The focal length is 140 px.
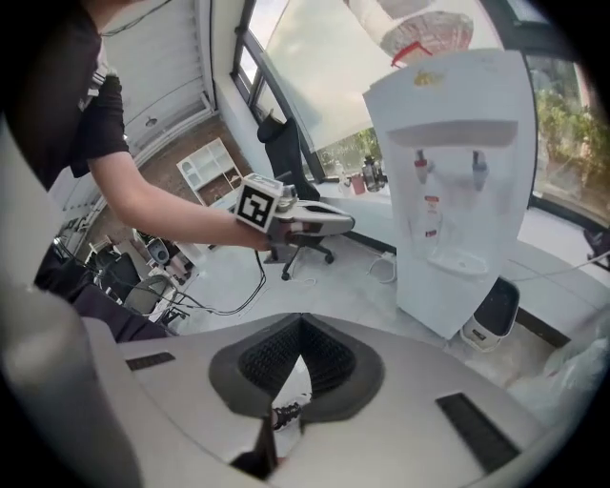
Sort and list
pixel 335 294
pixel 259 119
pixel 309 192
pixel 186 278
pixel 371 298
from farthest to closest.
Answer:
pixel 186 278 > pixel 259 119 > pixel 309 192 > pixel 335 294 > pixel 371 298

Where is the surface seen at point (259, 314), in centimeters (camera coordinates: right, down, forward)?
(-34.1, 54.4, 100.2)

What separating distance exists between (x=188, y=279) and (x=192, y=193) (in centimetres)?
179.8

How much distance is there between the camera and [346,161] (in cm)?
121.7

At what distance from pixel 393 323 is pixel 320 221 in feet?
2.32

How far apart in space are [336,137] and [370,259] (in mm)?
1065

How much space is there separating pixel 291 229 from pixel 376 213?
773mm

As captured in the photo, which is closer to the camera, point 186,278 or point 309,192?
point 309,192

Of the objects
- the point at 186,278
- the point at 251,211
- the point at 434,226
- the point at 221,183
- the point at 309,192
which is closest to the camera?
the point at 251,211

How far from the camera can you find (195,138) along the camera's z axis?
228.7cm

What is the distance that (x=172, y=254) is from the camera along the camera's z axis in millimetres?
2671

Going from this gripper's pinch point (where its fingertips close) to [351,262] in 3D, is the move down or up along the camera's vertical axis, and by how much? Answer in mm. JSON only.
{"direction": "down", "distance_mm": 96}

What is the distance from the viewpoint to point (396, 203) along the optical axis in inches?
13.29

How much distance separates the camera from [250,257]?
5.964 feet

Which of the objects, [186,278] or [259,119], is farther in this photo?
[186,278]

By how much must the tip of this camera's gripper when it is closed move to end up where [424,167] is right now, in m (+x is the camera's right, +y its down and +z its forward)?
(0.245, -0.203, 0.112)

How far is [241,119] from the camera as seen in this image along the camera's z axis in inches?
70.08

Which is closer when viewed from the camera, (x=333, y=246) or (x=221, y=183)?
(x=333, y=246)

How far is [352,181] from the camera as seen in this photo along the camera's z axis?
37.94 inches

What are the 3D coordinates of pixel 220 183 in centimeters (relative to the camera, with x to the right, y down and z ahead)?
(-181.7, -127.6, 273.4)

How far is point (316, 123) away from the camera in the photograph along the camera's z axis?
44.59 inches

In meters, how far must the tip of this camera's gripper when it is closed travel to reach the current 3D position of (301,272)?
1.09

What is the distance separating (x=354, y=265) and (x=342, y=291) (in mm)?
222

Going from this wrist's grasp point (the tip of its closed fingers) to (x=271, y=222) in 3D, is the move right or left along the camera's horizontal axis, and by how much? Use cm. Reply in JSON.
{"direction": "left", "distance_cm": 4.3}

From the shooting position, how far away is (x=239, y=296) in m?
1.26

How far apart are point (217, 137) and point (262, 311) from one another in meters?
3.56

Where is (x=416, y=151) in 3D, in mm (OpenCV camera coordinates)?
(220, -180, 212)
